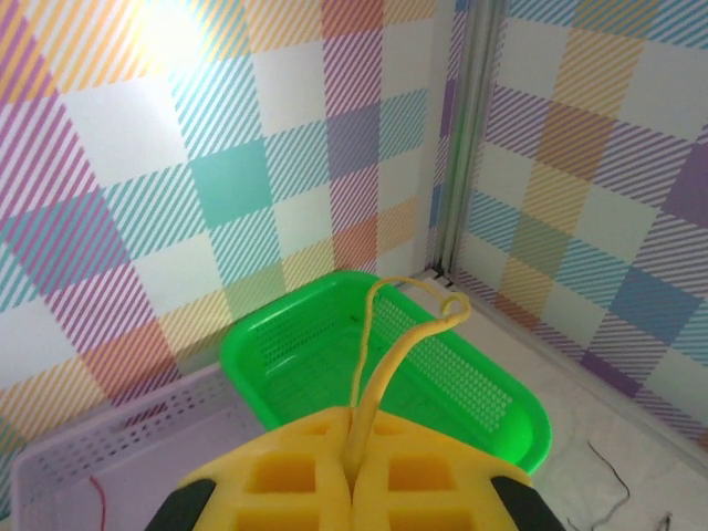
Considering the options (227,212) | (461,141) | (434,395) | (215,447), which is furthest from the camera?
(461,141)

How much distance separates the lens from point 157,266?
0.482 meters

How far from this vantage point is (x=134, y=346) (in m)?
0.515

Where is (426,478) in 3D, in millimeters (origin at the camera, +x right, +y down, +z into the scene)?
(13, 36, 73)

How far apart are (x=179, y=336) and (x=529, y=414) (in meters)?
0.431

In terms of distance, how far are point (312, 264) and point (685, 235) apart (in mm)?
475

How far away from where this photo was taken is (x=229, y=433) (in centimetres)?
57.2

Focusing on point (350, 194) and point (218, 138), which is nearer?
point (218, 138)

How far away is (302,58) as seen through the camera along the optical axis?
0.466 m

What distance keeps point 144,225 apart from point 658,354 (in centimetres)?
68.2

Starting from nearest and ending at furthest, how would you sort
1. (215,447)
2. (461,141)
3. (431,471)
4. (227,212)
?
(431,471), (227,212), (215,447), (461,141)

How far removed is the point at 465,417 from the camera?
0.573 metres

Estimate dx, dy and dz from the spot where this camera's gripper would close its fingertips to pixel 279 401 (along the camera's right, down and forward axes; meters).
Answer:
(-0.096, 0.152, 0.514)

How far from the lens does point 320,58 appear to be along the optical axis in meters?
0.478

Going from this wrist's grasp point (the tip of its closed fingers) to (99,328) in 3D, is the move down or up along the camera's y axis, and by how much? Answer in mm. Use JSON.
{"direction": "down", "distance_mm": 32}

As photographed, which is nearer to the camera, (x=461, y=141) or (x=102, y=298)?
(x=102, y=298)

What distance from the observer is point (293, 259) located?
2.009 ft

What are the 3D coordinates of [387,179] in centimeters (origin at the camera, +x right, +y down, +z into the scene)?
(6.0, -13.1, 65.2)

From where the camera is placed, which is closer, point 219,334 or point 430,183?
point 219,334

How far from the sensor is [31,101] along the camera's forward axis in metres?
0.339

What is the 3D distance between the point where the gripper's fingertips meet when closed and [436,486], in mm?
24

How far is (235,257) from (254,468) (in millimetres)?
494

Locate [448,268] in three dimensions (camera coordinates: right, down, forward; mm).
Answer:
(196, 2, 846)

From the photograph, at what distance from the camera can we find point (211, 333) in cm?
58.5

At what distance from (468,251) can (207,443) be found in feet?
1.792

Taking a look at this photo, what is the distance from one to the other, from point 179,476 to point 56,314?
245mm

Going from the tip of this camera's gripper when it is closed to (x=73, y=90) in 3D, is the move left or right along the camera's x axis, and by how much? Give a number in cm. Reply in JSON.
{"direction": "left", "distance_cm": 22.5}
